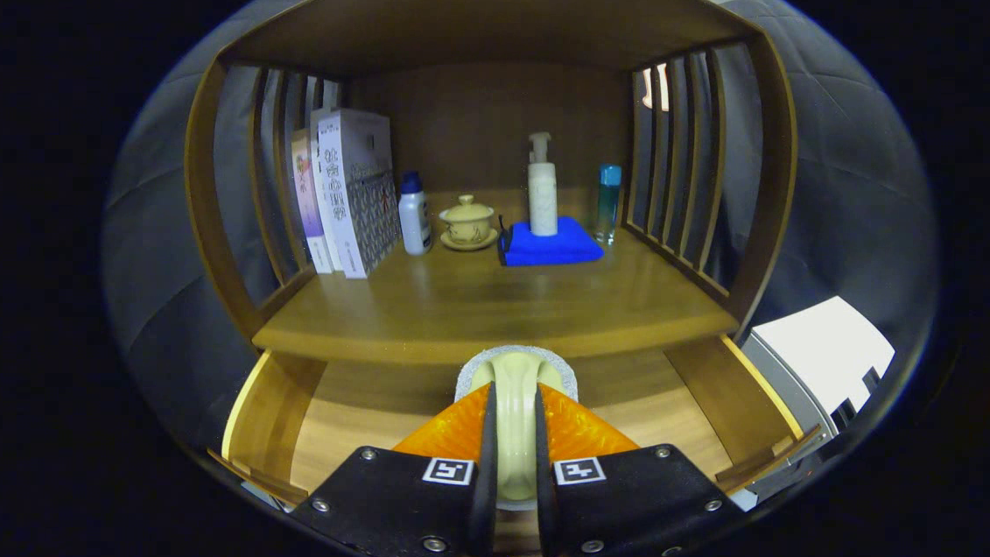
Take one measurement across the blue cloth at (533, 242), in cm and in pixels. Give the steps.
Actual span ≈ 14.0 cm
Edge pixels: (499, 246), (590, 237)
Span in pixels = sqrt((590 - 499)^2 + (246 - 237)^2) = 91 px
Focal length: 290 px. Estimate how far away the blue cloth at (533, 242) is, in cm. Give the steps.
Depth = focal length * actual span / span in pixels = 290 * 14.0 / 91 = 44.6 cm
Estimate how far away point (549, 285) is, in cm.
33.6
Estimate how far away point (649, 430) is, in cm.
24.5
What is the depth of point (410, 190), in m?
0.379
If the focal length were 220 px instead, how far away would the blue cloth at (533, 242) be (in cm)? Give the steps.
Depth = focal length * actual span / span in pixels = 220 * 14.0 / 91 = 33.8 cm
